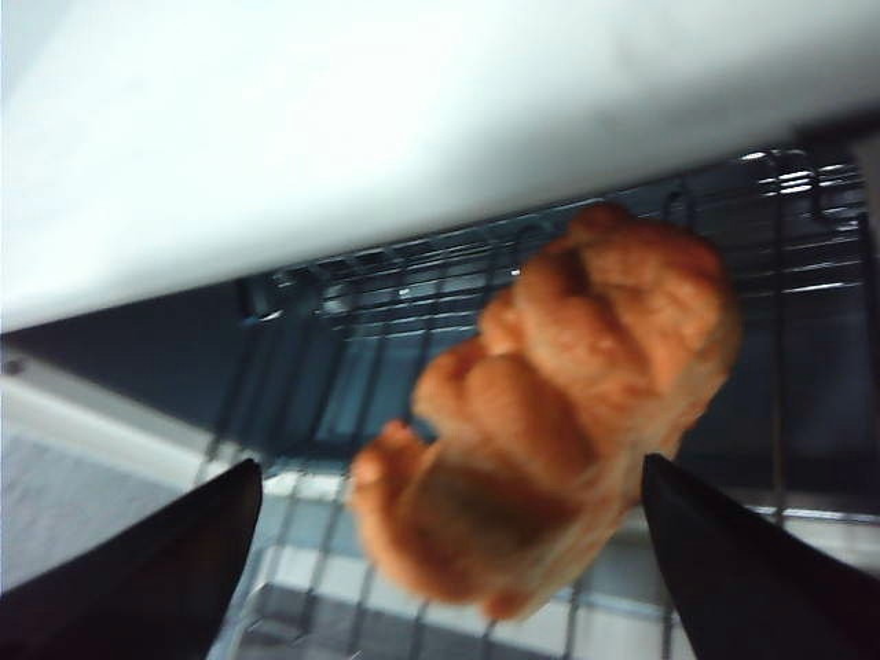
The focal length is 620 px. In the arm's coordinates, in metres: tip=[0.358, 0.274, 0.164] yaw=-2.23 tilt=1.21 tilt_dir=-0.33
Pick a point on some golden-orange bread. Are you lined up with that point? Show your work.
Golden-orange bread: pixel (600, 356)
Where the gripper would land, going straight down: (456, 476)
Gap right in the picture ≈ 0.031 m
Gap up in the picture ≈ 0.020 m
Picture right, in the arm's axes = (cos(yaw), sin(yaw)) = (cos(-2.23), sin(-2.23)) = (-0.612, -0.790)
Picture up, in the arm's axes = (-sin(yaw), cos(yaw)) = (0.790, -0.612)
Move = gap right × picture right + gap up × picture up = 0.031 × (-0.612, -0.790) + 0.020 × (0.790, -0.612) = (-0.003, -0.037) m
Goal = tip + move = (0.358, 0.274) + (-0.003, -0.037) = (0.355, 0.237) m
Distance to move = √((-0.003)² + (-0.037)²) = 0.037 m
Lined up (within 0.02 m)? 0.037 ≥ 0.02, so no
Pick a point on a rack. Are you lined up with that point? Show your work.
Rack: pixel (359, 319)
Where the gripper would land, going straight down: (456, 476)
Gap right in the picture ≈ -0.120 m
Gap up in the picture ≈ 0.158 m
Picture right, in the arm's axes = (cos(yaw), sin(yaw)) = (cos(-2.23), sin(-2.23)) = (-0.612, -0.790)
Picture up, in the arm's axes = (-sin(yaw), cos(yaw)) = (0.790, -0.612)
Move = gap right × picture right + gap up × picture up = -0.120 × (-0.612, -0.790) + 0.158 × (0.790, -0.612) = (0.198, -0.002) m
Goal = tip + move = (0.358, 0.274) + (0.198, -0.002) = (0.556, 0.272) m
Distance to move = √(0.198² + (-0.002)²) = 0.198 m
Lined up (within 0.02 m)? 0.198 ≥ 0.02, so no
